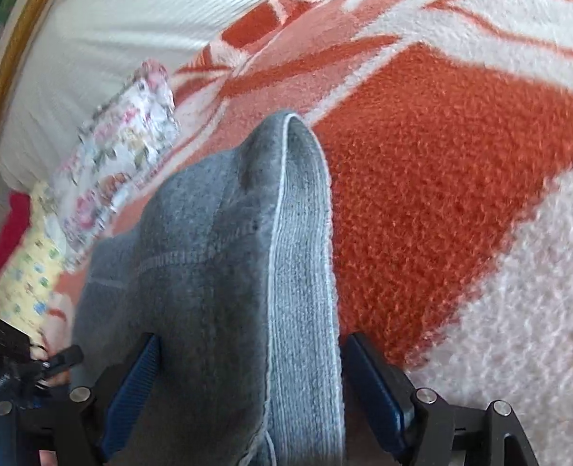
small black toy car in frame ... No
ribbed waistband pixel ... (301, 301)
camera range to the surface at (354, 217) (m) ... 0.138
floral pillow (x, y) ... (120, 158)
